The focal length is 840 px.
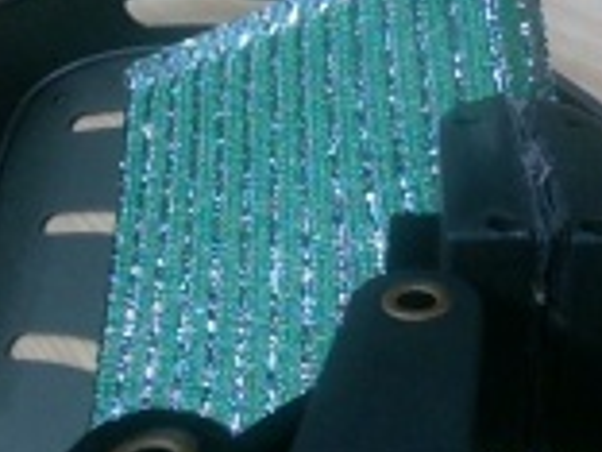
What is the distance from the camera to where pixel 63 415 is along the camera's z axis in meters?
0.231

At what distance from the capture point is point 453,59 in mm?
130

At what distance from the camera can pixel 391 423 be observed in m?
0.061

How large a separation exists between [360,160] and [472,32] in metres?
0.028

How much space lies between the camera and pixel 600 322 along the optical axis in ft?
0.249

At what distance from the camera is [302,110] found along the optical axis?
0.158m

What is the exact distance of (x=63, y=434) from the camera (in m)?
0.228

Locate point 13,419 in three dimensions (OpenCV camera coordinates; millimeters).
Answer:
(-72, 49, 236)

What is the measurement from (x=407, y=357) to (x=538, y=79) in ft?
0.197

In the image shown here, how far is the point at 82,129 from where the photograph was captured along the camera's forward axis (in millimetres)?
292

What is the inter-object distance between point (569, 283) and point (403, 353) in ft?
0.060

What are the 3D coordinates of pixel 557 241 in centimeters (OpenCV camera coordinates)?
(2.4, 0.1, 7.7)

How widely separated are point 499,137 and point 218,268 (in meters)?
0.073

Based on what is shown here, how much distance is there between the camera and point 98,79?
30.1 cm

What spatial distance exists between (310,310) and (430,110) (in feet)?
0.119

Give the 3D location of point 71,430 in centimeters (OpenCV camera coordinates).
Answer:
(-5.6, 5.0, 22.7)

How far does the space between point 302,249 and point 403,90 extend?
31mm

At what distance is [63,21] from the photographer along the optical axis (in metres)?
0.291
